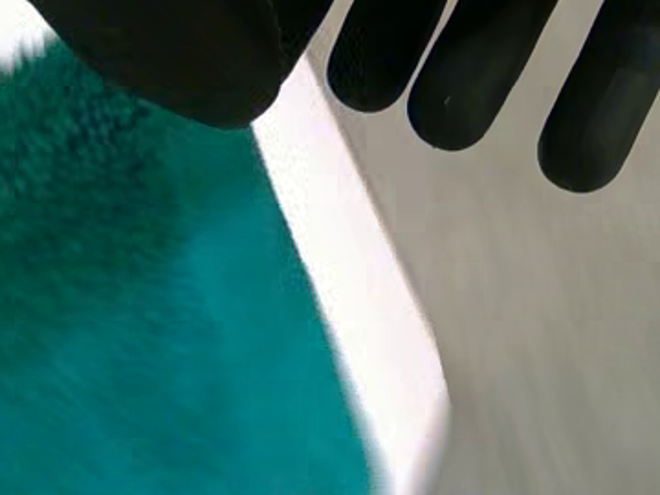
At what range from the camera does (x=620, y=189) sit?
1.858ft

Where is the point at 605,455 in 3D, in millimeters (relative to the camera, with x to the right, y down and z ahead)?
(238, 179, 633)

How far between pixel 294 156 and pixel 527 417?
0.318 metres

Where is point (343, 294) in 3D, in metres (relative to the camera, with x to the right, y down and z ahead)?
(0.010, 0.032, 0.519)

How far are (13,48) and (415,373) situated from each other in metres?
0.398

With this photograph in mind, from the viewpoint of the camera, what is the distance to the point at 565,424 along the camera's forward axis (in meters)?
0.638

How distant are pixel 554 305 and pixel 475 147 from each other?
5.87 inches

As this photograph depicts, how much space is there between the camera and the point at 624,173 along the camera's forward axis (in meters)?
0.561

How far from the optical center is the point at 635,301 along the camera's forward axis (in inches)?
23.13

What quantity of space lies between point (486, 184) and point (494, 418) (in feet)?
0.701

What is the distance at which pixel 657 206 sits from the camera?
56.0cm

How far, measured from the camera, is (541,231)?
0.597 metres

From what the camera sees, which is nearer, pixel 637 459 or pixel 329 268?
pixel 329 268

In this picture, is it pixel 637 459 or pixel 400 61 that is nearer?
pixel 400 61

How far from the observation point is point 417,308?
64.8cm

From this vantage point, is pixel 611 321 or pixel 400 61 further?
pixel 611 321

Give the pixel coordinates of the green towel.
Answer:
(21, 341)

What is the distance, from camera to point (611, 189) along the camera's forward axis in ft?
1.865
